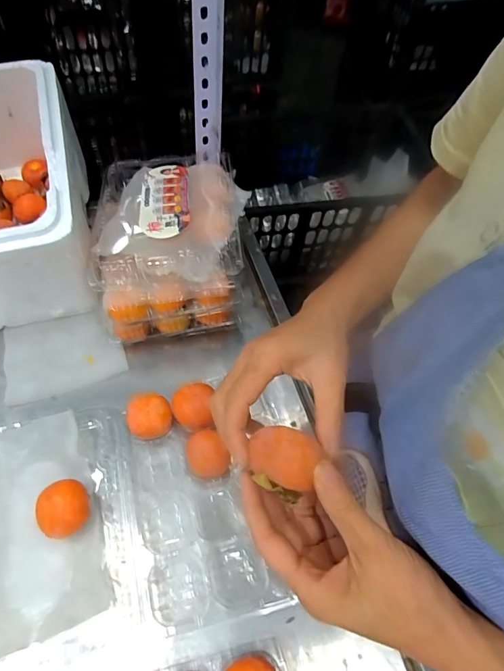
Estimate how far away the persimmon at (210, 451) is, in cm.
41.9
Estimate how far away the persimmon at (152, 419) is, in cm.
45.1
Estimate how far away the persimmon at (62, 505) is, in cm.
39.7
